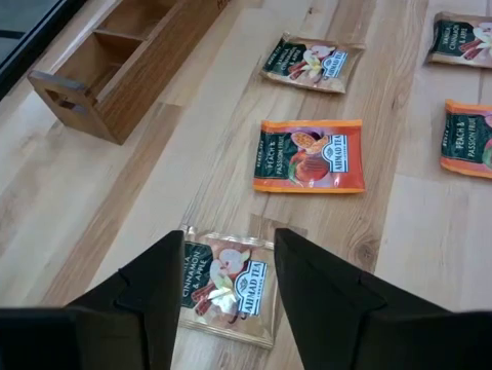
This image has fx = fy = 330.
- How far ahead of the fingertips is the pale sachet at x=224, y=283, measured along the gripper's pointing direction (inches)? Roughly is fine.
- 3 in
